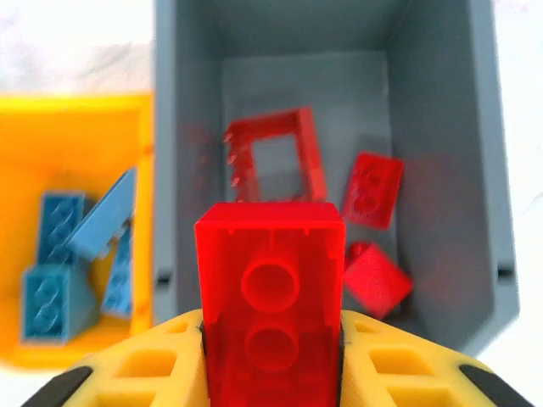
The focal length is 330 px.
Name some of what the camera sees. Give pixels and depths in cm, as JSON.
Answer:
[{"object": "red brick", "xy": [270, 297], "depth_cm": 7.3}]

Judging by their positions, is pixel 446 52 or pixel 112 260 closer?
pixel 446 52

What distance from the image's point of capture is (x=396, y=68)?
23.7 centimetres

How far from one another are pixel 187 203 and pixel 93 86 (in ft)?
0.60

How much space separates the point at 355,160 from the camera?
9.40 inches

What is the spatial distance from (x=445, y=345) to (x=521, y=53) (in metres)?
0.23

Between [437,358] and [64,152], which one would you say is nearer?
[437,358]

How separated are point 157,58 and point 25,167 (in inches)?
5.86

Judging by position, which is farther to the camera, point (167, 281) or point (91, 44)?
point (91, 44)

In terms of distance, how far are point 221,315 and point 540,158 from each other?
285mm

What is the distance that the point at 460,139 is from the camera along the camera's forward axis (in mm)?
159

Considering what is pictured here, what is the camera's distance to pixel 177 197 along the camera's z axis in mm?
147

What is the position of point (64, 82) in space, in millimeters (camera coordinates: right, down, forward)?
(-170, -102, 277)

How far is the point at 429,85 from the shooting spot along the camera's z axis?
0.622 feet

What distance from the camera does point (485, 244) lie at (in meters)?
0.14

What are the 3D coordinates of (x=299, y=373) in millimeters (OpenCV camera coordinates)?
(7, 38, 74)

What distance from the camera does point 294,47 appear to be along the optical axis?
252 mm

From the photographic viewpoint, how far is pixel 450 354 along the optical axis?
0.07 meters
